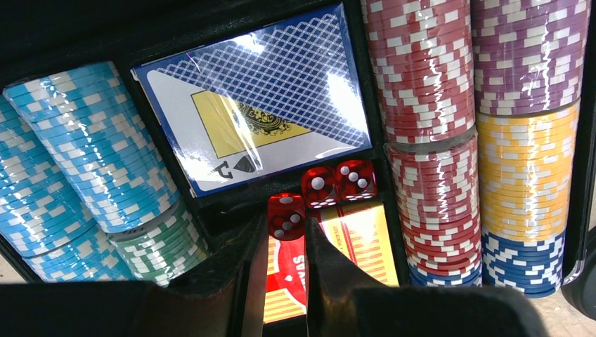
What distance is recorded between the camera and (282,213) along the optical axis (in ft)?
0.457

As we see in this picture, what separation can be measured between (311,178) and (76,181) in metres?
0.101

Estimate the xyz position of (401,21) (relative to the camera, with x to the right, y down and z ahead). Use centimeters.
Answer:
(3.5, -5.4, 10.7)

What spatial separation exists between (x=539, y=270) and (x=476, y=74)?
0.358 feet

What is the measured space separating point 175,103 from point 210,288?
9.3 centimetres

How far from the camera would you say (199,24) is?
0.376 feet

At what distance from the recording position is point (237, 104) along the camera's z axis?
133 millimetres

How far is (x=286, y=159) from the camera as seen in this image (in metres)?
0.144

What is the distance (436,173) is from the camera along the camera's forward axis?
13.0cm

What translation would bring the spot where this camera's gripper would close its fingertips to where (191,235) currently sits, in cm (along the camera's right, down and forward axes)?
(-4.8, 0.8, 0.4)

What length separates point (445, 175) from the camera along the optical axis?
13.0 cm

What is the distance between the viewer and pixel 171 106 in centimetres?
13.2

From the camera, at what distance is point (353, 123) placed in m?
0.139

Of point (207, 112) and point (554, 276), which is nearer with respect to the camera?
point (207, 112)

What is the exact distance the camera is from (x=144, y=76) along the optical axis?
0.413 ft

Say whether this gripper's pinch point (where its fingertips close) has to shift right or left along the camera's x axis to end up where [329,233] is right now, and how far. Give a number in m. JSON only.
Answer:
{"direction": "right", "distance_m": 0.023}

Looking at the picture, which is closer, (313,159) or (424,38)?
(424,38)

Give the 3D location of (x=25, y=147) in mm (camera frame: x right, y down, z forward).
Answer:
(-117, -10, 127)

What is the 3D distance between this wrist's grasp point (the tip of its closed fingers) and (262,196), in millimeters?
20

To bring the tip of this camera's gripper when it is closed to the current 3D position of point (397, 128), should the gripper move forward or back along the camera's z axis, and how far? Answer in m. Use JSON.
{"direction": "back", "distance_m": 0.018}

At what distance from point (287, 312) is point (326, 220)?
71 millimetres

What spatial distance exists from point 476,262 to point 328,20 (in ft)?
0.457

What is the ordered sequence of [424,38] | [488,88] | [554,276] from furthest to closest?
[554,276], [488,88], [424,38]

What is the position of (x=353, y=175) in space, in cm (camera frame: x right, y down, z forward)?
(2.4, 0.2, 14.6)

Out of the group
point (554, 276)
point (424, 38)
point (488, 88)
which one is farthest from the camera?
point (554, 276)

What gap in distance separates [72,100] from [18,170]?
0.146ft

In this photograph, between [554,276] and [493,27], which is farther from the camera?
[554,276]
